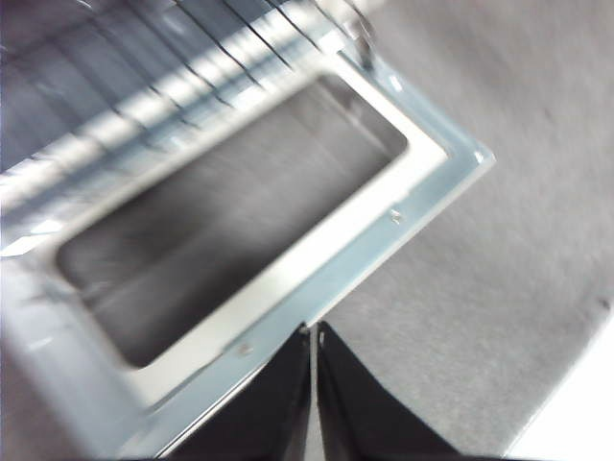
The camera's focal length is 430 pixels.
camera to point (58,338) distance pls
[inches] A rough figure will do.
9 inches.
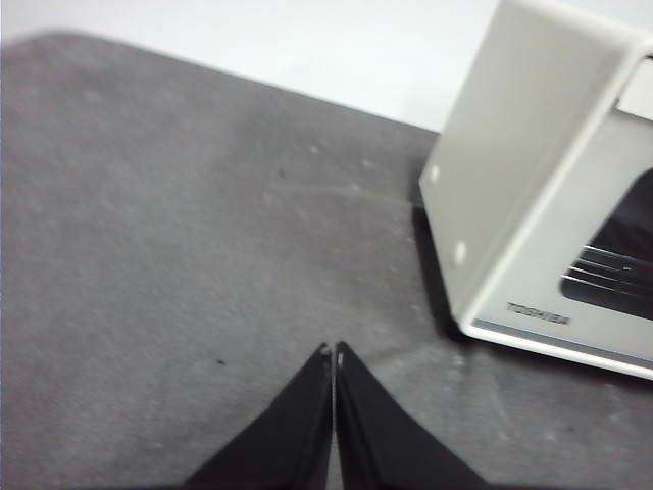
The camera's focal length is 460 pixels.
camera to point (557,148) distance pls
[inches] A rough figure will do.
9 inches.
